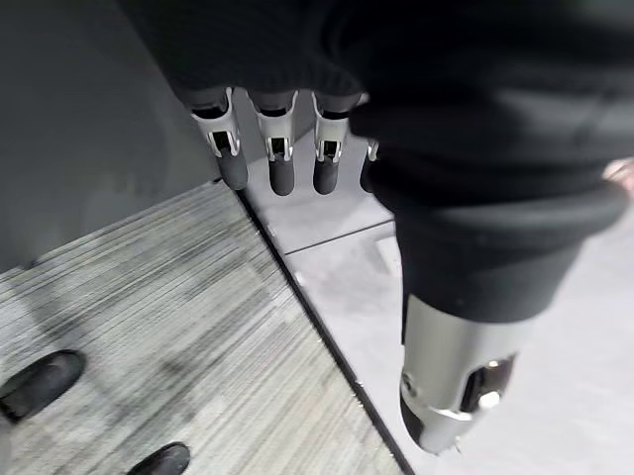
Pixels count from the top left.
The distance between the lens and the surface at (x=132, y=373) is 59 cm.
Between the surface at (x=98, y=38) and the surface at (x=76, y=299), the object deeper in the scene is the surface at (x=76, y=299).
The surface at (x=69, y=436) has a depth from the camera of 52 cm.
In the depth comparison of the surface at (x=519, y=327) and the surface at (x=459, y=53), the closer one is the surface at (x=459, y=53).
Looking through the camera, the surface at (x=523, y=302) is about 7 cm away.
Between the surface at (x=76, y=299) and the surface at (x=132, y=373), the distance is 17 cm.
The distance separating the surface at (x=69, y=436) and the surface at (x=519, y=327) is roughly 71 cm.
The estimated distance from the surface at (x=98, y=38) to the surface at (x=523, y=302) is 27 cm.
